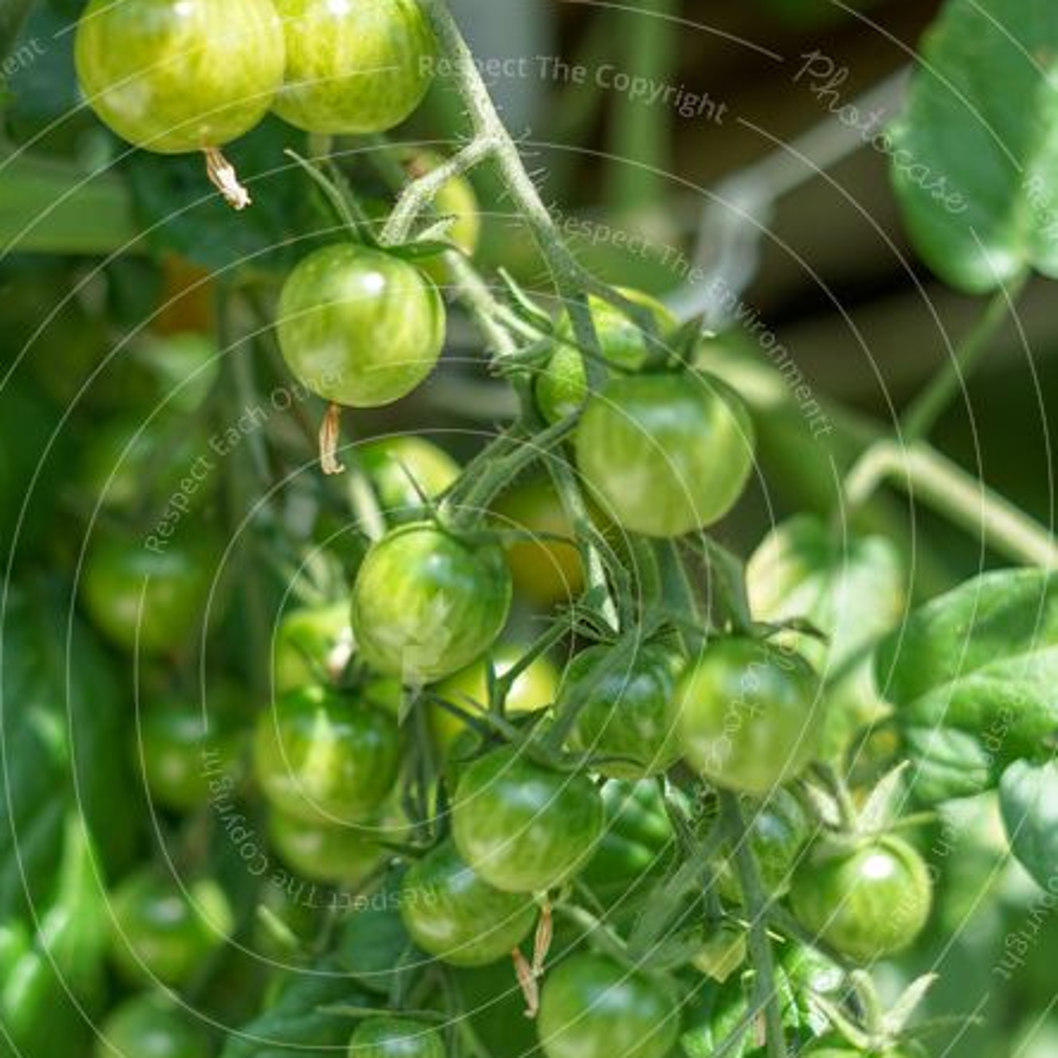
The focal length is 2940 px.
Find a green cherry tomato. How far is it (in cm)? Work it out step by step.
Position in the image: (179, 55)
Edge pixels: (75, 67), (284, 44)
Size in the image = sqrt((284 - 75)^2 + (67 - 44)^2) = 210 px
Real size: about 2.4 cm
Depth = focal length * real size / size in the image = 2940 * 2.4 / 210 = 33.6 cm
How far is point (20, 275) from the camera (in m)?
0.451
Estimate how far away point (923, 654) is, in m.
0.411
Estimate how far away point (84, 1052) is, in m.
0.459
